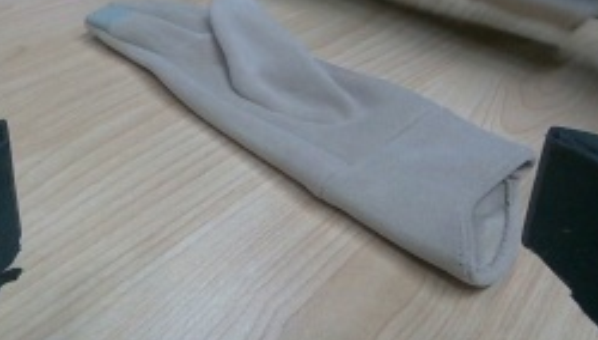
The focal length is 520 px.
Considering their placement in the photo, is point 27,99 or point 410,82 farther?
point 410,82

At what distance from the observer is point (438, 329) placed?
0.164 meters

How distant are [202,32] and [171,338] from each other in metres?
0.189

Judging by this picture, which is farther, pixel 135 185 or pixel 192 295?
pixel 135 185

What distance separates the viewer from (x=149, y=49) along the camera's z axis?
0.896ft

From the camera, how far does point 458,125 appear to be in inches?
10.02

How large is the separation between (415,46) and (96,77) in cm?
18.8

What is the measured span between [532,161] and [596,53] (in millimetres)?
146

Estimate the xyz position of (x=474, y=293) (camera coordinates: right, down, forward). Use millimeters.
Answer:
(55, 39, 178)

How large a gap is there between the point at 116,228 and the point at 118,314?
0.036m

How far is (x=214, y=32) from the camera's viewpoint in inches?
10.98

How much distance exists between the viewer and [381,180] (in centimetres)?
21.7

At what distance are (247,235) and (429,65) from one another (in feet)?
0.563

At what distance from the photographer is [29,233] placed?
16.7cm

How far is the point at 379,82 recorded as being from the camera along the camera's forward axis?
0.267 meters

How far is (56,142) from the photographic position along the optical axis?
0.207m

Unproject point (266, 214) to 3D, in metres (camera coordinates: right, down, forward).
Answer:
(-0.012, 0.016, 0.192)

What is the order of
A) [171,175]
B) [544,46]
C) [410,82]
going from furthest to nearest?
1. [544,46]
2. [410,82]
3. [171,175]

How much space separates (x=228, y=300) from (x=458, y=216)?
95mm

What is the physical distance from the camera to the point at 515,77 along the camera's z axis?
30.2cm

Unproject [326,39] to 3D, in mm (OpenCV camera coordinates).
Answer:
(16, -79, 316)

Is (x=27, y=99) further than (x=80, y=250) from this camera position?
Yes

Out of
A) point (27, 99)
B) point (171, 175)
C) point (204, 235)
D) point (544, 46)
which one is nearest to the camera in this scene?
point (204, 235)
